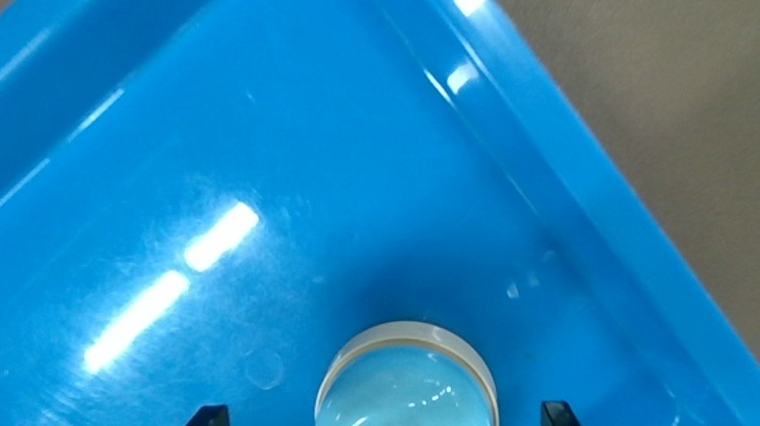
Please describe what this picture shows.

The picture shows a glossy blue tray on a brown surface, holding a round, shiny light blue object with a pale rim that is partly cut off by the bottom edge, with two black gripper tips on either side of it.

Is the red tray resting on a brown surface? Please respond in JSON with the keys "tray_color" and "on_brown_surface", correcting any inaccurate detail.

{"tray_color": "blue, not red", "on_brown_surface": true}

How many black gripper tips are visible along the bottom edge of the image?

Two gripper tips.

How far sideways must you move the gripper to be aligned with the spot at (x=405, y=419)? Answer in a sentence.

Compared with the fingertips, the spot at (x=405, y=419) sits off to the side by 0.6 cm right.

